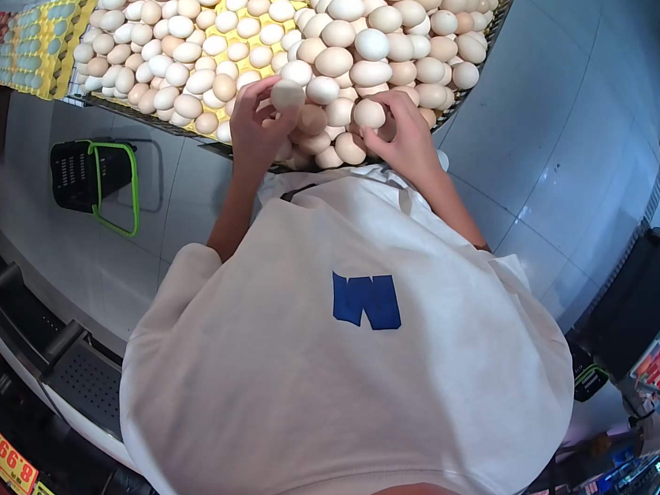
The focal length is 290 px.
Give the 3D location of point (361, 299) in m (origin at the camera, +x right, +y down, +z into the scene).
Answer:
(0.024, 0.039, 0.211)

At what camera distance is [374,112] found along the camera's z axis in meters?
0.332

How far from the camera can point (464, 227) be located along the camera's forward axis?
0.354 m

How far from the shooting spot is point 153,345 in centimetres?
18.1

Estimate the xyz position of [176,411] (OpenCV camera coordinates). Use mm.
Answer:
(-101, 107, 145)

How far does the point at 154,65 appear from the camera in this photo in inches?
14.58

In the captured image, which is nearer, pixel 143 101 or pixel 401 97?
pixel 401 97

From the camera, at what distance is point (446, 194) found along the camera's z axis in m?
0.344

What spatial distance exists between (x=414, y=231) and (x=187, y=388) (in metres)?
0.233

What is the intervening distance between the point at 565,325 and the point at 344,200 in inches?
92.25

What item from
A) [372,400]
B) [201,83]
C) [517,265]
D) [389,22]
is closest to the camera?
[372,400]

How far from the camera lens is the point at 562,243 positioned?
53.05 inches

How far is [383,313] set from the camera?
20.2cm

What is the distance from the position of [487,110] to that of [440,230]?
1.211 metres

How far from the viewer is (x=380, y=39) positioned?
0.283 metres

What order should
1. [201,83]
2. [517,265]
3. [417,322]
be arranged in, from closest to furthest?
[417,322], [517,265], [201,83]

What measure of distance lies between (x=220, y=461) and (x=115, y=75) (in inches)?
24.47

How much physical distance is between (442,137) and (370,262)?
1196 mm

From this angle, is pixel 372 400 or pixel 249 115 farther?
pixel 249 115

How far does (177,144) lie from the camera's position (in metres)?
1.279

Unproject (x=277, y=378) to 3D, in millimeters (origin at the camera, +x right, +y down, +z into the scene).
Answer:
(-34, 83, 167)

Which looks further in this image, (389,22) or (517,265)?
(517,265)

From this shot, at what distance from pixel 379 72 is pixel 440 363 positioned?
0.342 meters
